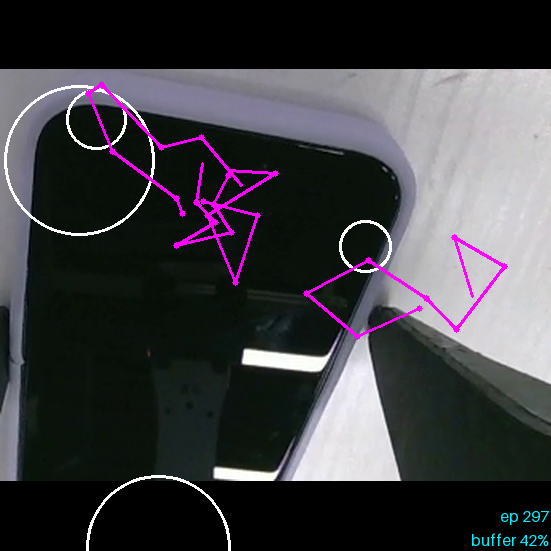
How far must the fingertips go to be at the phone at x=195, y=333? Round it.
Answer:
~1 centimeter
